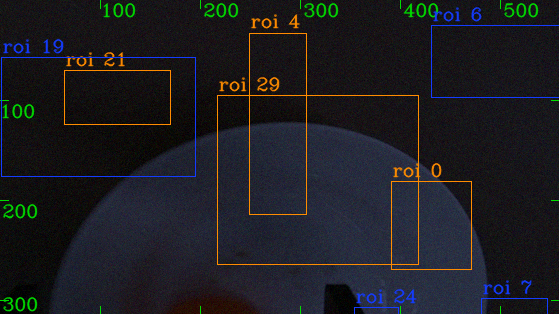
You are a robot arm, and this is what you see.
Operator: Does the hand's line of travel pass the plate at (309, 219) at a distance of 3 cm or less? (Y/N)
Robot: N.
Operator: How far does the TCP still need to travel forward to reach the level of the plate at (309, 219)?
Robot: Roughly 8.9 cm.
